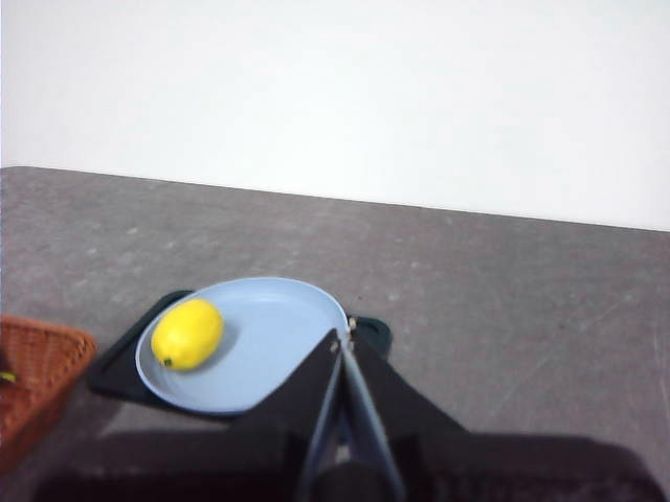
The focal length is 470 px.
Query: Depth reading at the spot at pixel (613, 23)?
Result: roughly 0.607 m
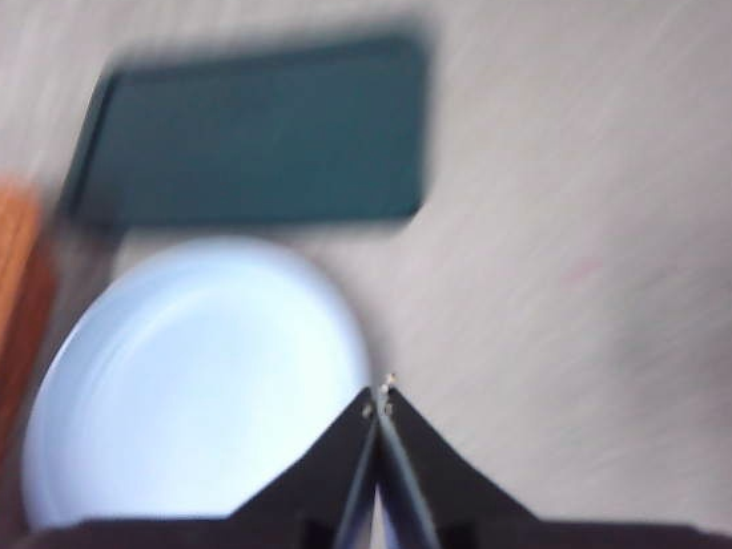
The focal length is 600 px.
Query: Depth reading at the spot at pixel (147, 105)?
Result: roughly 0.456 m
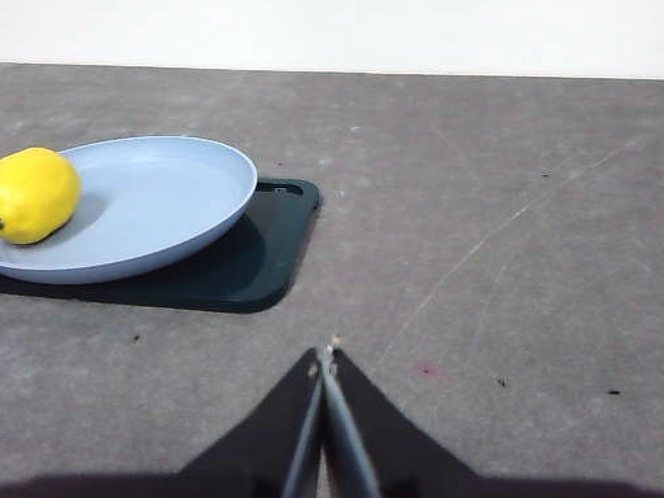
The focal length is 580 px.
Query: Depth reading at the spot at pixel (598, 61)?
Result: roughly 0.697 m
